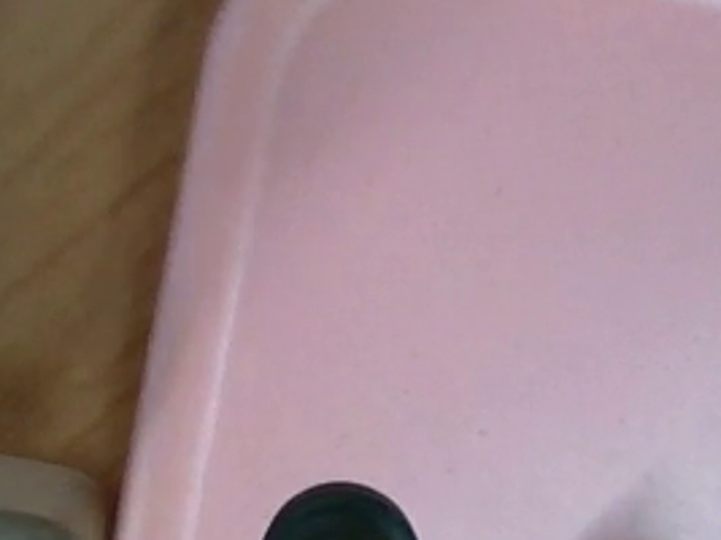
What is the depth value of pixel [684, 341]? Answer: The camera is 15.9 cm from pixel [684, 341].
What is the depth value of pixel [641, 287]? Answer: The camera is 15.8 cm from pixel [641, 287].
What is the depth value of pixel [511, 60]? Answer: The camera is 15.3 cm from pixel [511, 60].
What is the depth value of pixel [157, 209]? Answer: The camera is 15.4 cm from pixel [157, 209].
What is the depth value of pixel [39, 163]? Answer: The camera is 15.3 cm from pixel [39, 163].
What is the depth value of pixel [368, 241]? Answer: The camera is 15.4 cm from pixel [368, 241].
